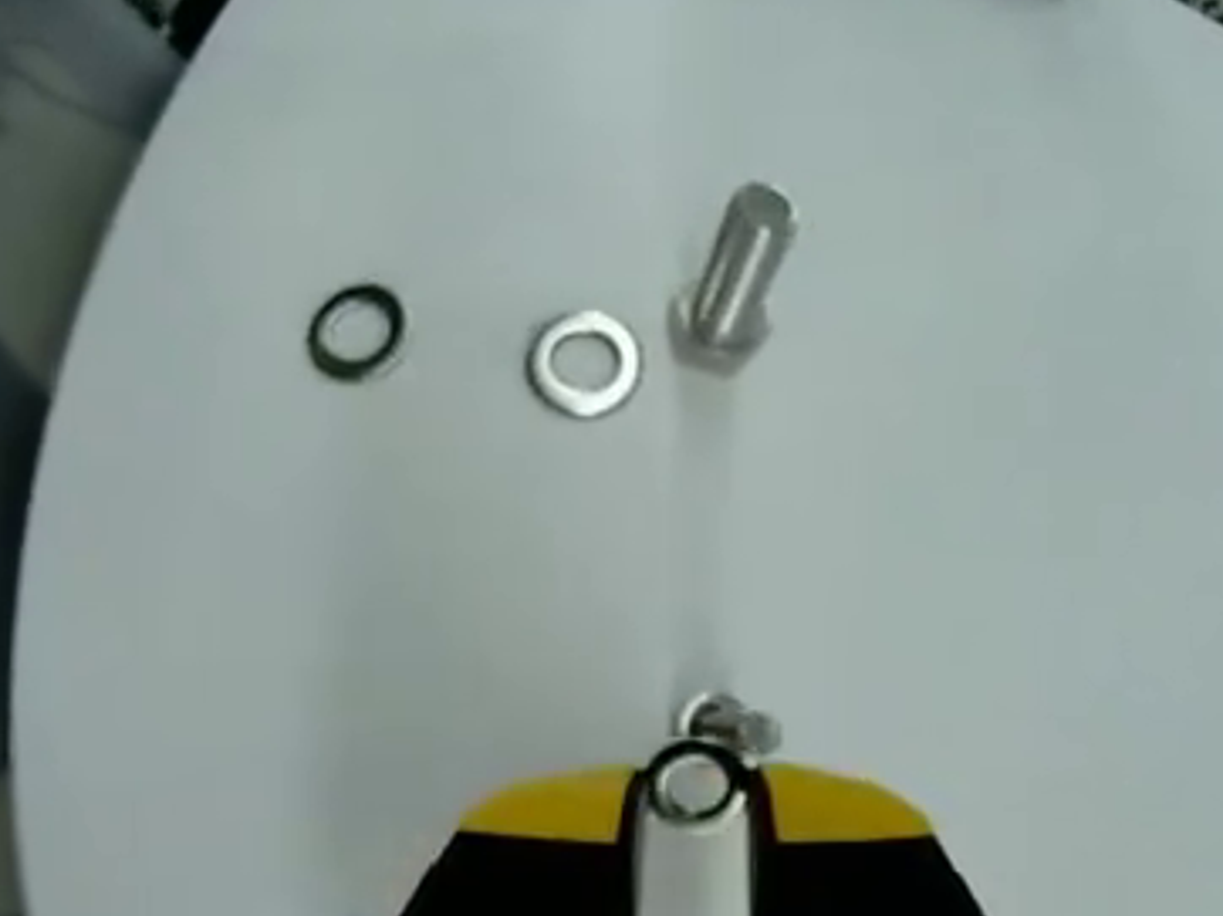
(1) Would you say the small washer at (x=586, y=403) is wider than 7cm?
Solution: No.
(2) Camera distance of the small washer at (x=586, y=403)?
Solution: 21.8cm.
